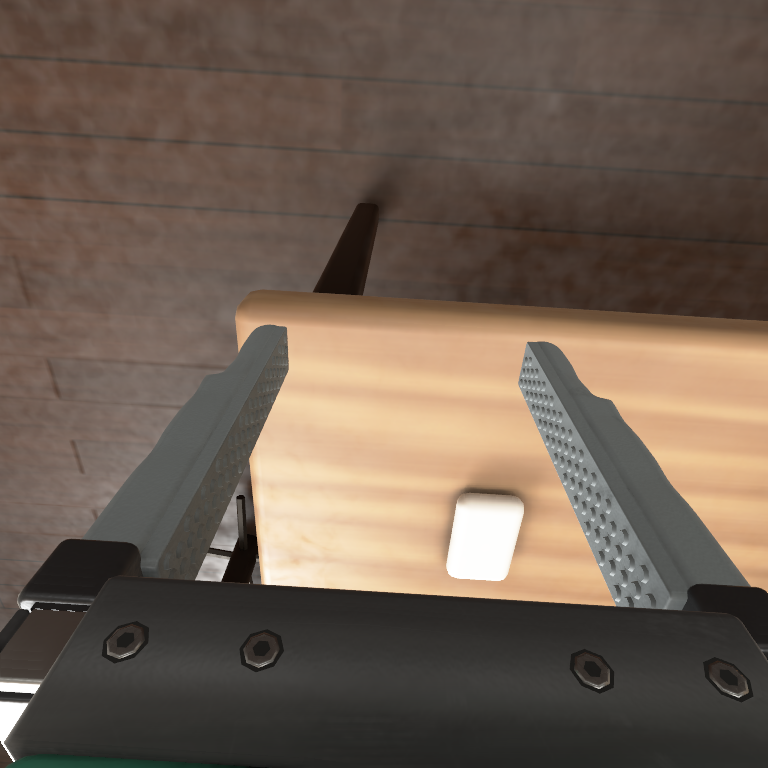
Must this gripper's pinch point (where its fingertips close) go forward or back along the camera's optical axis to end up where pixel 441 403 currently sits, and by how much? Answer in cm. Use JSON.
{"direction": "forward", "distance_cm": 22.4}

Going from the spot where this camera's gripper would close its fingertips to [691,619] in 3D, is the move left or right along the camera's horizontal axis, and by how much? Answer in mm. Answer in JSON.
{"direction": "right", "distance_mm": 31}

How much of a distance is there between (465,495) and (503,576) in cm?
9.9

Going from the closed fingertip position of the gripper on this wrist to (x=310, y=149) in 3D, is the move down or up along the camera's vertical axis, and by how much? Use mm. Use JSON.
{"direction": "up", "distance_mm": 473}

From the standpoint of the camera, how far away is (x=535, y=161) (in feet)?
3.250

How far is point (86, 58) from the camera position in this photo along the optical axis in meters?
0.928

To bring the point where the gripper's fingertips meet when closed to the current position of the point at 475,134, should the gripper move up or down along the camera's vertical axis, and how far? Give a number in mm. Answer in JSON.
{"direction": "up", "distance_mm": 492}

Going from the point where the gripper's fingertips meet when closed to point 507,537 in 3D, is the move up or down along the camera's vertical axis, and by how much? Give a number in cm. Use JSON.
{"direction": "down", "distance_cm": 14.7}

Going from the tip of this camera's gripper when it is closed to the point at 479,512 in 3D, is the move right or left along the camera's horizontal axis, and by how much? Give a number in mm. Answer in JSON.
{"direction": "right", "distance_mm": 76}

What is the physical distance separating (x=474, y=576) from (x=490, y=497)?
9.0 cm

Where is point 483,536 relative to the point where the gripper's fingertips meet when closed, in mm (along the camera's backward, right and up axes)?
(-264, 82, -146)

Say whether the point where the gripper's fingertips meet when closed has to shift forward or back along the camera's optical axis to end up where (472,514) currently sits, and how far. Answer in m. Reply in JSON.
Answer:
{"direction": "forward", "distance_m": 0.251}

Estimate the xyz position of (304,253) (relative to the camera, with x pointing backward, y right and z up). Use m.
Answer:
(-1.096, -0.181, 0.296)

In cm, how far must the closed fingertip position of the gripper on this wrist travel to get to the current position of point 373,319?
19.8

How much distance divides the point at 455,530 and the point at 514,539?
5.4 centimetres

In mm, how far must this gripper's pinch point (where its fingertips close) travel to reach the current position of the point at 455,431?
247

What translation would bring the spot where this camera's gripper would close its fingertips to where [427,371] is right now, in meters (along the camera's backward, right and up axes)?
(-0.210, 0.027, 0.000)

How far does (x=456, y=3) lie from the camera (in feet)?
2.856

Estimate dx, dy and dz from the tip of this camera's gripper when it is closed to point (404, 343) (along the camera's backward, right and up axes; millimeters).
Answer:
(-199, 8, 21)

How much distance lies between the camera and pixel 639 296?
3.675ft
